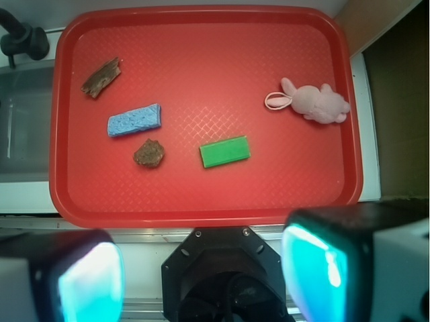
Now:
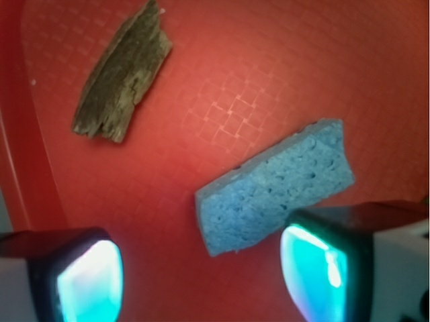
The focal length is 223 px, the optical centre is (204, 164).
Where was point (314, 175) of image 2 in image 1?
[144, 117]
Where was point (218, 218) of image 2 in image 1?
[112, 122]
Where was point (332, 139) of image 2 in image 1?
[153, 108]
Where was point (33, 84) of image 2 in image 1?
[72, 73]
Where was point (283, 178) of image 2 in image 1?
[134, 116]
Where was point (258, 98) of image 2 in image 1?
[144, 95]
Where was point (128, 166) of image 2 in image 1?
[95, 107]
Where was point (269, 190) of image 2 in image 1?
[129, 118]
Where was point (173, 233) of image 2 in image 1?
[102, 133]
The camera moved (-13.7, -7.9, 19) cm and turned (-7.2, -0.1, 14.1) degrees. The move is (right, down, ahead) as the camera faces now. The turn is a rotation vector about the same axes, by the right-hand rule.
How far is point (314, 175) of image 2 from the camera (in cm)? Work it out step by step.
In image 1: (144, 117)
Lens distortion: small
Corrected for the turn = (144, 117) rotated by (7.2, 0.1, -14.1) degrees = (129, 104)
Parallax in x = 129 − 314 = -185 px
Pixels from centre = 129 − 204 = -75 px
Depth = (focal length × move right − pixels from centre × move ahead) ÷ parallax = (223 × (-13.7) − (-75) × 19) ÷ (-185) = (-3055.1 − (-1425)) ÷ (-185) = -1630.1 ÷ (-185) = 8.8 cm
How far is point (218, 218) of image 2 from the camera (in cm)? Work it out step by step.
In image 1: (112, 122)
Lens distortion: small
Corrected for the turn = (112, 122) rotated by (7.2, 0.1, -14.1) degrees = (99, 117)
Parallax in x = 99 − 218 = -119 px
Pixels from centre = 99 − 204 = -105 px
Depth = (focal length × move right − pixels from centre × move ahead) ÷ parallax = (223 × (-13.7) − (-105) × 19) ÷ (-119) = (-3055.1 − (-1995)) ÷ (-119) = -1060.1 ÷ (-119) = 8.9 cm
